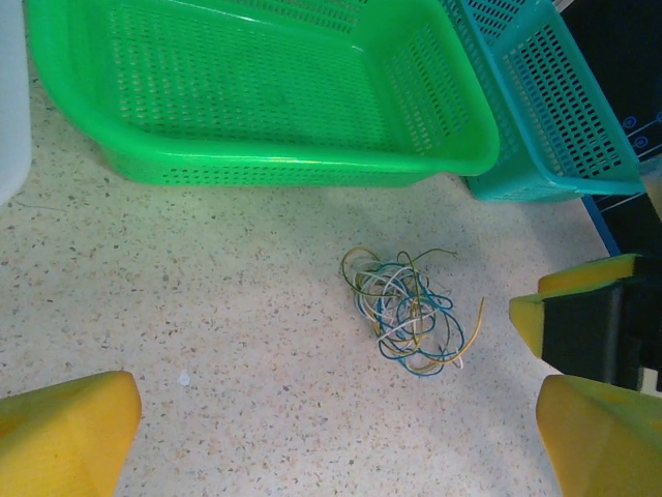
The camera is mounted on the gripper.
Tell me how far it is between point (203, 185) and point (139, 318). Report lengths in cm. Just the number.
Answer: 11.0
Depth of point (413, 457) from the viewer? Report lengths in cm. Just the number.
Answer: 32.3
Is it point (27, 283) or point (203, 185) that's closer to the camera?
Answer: point (27, 283)
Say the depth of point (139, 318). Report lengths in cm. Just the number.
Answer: 26.5
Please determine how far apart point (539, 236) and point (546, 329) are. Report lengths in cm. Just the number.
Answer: 36.2
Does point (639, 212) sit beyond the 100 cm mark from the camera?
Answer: No
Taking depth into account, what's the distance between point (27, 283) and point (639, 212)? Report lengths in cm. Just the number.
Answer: 78.4
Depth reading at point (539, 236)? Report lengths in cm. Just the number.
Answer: 53.9
